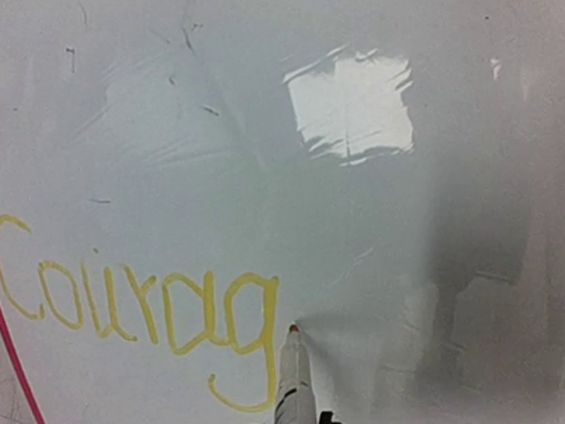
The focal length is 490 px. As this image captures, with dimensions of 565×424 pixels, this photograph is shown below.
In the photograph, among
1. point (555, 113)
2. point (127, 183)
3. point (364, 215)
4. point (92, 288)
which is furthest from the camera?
point (92, 288)

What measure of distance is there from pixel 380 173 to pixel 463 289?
1.63 inches

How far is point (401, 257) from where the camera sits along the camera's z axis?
0.13m

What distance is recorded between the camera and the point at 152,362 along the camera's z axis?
0.586 feet

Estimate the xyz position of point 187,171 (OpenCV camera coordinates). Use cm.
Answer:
(-2.9, -1.2, 14.4)

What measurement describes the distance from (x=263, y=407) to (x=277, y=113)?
108 millimetres

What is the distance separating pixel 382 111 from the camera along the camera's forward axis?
0.12 meters

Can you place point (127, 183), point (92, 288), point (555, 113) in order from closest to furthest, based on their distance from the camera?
point (555, 113) → point (127, 183) → point (92, 288)

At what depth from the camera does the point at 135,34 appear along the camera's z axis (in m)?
0.13

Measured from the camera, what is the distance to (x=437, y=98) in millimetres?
114

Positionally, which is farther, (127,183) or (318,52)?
(127,183)

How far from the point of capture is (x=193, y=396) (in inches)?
7.04

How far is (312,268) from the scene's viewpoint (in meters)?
0.14

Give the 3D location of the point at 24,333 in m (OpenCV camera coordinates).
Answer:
(-0.121, 0.057, 0.201)

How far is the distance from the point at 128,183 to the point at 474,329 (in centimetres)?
11.7

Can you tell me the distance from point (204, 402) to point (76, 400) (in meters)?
0.07

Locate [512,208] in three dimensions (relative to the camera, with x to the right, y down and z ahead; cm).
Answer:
(6.0, -0.1, 11.8)

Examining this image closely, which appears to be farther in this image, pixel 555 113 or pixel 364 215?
pixel 364 215

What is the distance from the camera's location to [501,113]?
0.363ft

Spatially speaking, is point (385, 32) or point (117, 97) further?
point (117, 97)

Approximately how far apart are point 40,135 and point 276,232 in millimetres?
93

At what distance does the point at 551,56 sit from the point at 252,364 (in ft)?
0.44

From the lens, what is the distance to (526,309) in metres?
0.13
